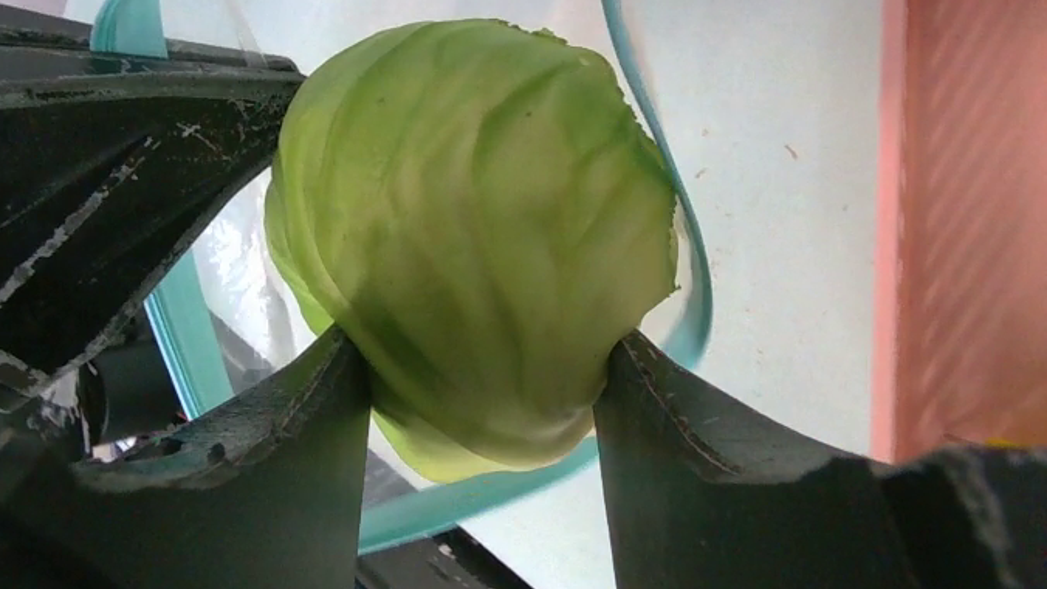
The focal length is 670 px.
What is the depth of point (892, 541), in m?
0.042
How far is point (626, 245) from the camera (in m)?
0.112
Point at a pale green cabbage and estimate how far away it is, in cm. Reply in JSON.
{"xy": [477, 206], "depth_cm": 10.5}
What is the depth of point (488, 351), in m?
0.111
